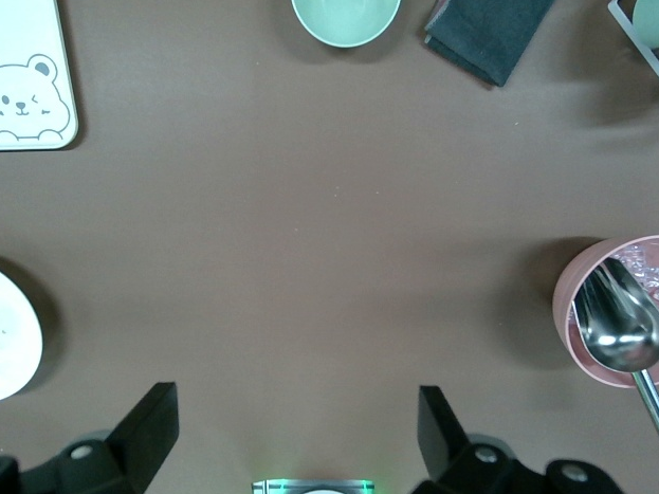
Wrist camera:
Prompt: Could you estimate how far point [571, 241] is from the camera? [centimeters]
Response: 55.6

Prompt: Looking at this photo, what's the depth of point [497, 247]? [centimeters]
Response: 55.8

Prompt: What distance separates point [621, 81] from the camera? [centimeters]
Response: 50.6

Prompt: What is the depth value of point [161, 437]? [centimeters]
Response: 13.5

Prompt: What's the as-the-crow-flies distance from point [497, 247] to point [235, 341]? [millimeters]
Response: 391

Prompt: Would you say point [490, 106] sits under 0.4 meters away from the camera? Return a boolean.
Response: false

